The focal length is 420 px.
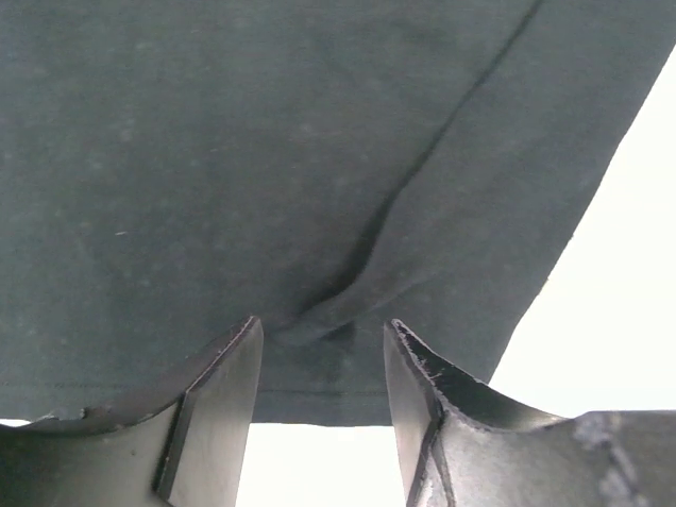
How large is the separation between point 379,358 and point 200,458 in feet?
0.407

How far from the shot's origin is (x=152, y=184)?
16.4cm

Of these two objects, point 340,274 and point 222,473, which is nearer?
point 222,473

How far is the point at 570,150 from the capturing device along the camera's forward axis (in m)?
0.176

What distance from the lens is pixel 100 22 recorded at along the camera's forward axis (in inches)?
5.80

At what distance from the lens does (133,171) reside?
0.162 m

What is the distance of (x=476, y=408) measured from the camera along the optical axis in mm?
71

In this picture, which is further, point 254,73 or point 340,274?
point 340,274

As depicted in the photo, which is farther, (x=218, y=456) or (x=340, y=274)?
(x=340, y=274)

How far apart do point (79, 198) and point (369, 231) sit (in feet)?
0.382

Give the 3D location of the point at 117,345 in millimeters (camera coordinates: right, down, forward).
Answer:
(-96, 40, 181)

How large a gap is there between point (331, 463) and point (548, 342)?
0.125 metres

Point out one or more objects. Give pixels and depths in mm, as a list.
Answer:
- raised wrinkle (349, 286): 182 mm

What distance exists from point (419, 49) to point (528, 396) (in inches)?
6.84

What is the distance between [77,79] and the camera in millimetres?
151

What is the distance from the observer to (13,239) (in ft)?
0.540

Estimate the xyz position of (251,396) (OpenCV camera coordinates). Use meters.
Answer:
(-0.026, 0.044, 0.125)

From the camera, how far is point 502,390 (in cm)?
20.6
